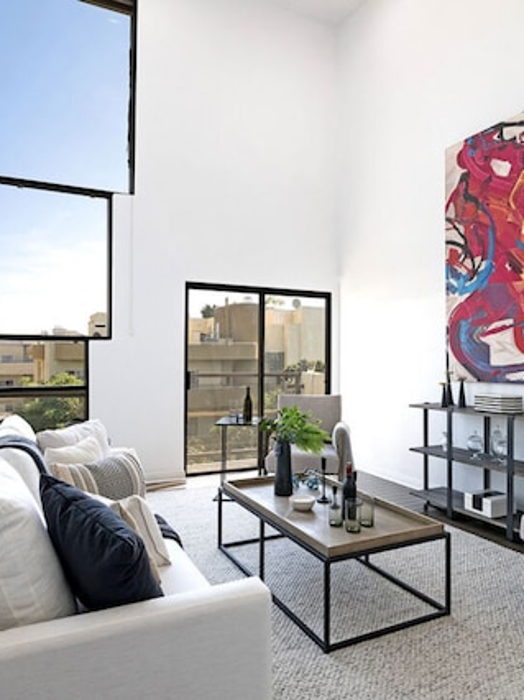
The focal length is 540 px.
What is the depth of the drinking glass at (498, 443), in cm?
429.3
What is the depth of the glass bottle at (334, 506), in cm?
286.7
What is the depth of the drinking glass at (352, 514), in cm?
269.3
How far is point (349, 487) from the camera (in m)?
2.773
